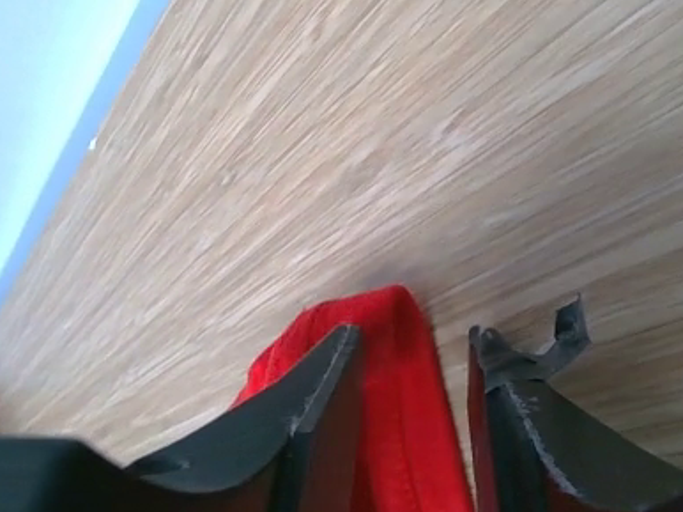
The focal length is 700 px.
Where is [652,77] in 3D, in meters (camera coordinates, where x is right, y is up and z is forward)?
(0.053, 0.030, 0.112)

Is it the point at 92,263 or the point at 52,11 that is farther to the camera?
the point at 92,263

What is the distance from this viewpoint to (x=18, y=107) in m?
0.347

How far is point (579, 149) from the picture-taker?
0.411ft

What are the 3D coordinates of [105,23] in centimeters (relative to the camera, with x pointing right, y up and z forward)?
(-9.8, 9.7, 30.3)

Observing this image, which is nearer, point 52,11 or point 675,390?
point 675,390

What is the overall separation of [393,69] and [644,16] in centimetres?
6.4

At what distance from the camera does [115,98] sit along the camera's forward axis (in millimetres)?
299

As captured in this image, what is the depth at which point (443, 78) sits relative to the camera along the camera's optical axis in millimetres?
151

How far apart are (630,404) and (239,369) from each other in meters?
0.153

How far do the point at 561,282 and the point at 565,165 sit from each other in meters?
0.023

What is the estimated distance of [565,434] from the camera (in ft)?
0.285

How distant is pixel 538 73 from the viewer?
0.428 feet

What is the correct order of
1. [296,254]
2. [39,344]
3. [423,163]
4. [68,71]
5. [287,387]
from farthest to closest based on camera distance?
[39,344], [68,71], [296,254], [423,163], [287,387]

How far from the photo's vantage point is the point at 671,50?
0.356 ft

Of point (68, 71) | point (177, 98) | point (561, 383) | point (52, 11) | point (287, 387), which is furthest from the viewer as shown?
point (68, 71)

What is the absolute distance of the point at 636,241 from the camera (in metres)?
0.119

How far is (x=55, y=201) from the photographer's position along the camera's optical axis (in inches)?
15.44

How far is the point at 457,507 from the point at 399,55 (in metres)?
0.104

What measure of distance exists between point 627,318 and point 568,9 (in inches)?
2.27

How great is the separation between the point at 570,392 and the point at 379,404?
45mm

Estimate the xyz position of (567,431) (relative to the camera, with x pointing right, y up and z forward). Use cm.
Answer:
(3.0, -2.3, 8.8)

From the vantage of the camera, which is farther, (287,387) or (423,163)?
(423,163)
